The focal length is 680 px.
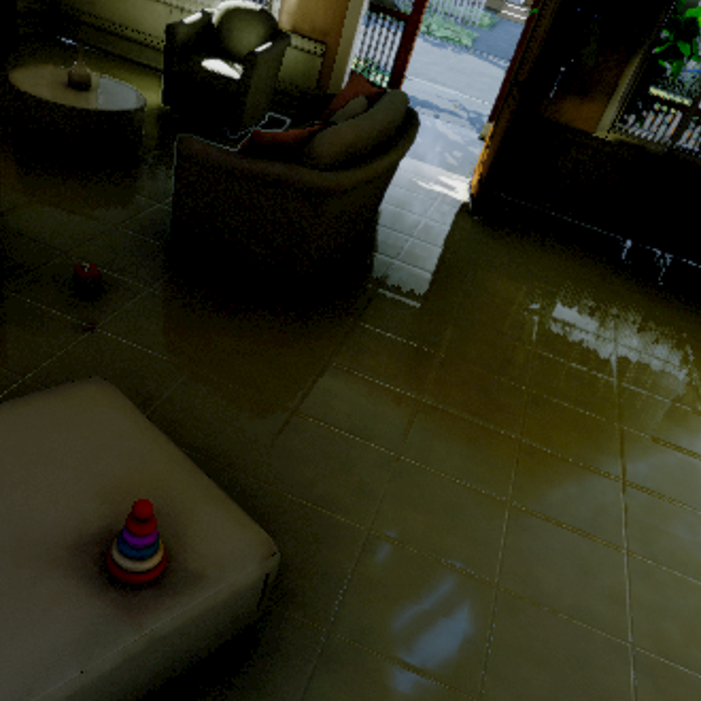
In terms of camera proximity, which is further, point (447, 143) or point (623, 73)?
point (447, 143)

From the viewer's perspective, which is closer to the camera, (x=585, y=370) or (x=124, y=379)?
(x=124, y=379)

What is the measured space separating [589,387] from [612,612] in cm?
167

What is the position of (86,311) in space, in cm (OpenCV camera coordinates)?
(-126, -17, 317)

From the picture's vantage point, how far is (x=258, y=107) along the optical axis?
6.09m

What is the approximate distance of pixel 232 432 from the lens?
2.73m

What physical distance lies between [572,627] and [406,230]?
11.2 ft

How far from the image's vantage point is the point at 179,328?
3.27 metres

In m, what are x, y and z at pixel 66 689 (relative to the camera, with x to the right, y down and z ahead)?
(-0.61, 0.73, 1.33)

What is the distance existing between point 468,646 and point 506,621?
0.21m

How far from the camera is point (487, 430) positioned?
129 inches

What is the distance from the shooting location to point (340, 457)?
2.80m

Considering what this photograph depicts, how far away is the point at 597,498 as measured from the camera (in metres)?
3.07

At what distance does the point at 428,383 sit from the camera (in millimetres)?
3489

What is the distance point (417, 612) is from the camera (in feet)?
7.29

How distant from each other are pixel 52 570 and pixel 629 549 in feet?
7.53

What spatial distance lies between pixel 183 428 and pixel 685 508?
7.55ft

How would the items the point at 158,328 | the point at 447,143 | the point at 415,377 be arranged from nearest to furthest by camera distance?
the point at 158,328
the point at 415,377
the point at 447,143

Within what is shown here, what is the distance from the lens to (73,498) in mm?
1721

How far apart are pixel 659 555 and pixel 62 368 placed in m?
2.60

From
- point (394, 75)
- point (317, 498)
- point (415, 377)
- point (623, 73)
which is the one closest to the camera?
point (317, 498)

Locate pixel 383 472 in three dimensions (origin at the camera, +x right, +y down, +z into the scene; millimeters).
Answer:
(130, 517, 2793)
